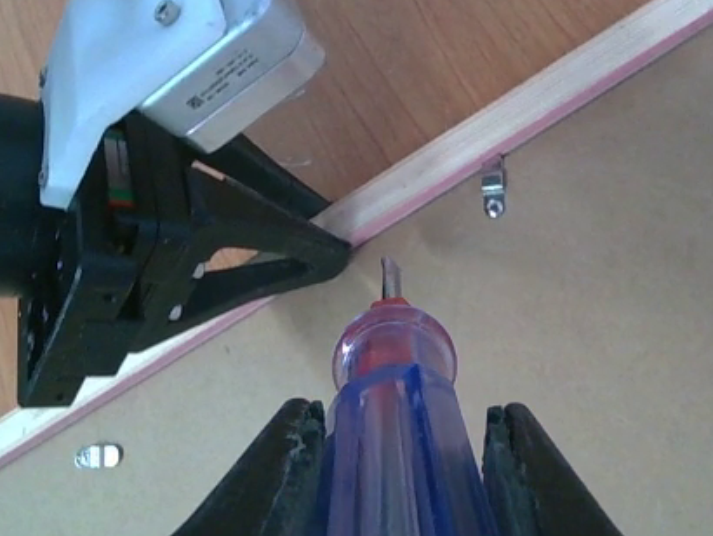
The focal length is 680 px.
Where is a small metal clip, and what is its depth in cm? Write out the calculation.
Pixel: (494, 181)
Edges: (493, 160), (493, 218)
Size in the image = 218 - 160 = 58 px
Actual size ≈ 2.1 cm
Depth = focal length × actual size / size in the image = 680 × 2.1 / 58 = 24.6 cm
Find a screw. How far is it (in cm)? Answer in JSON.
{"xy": [166, 13], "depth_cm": 14.6}
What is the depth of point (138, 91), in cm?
15.2
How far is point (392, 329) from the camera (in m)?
0.112
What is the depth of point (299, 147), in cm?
28.6
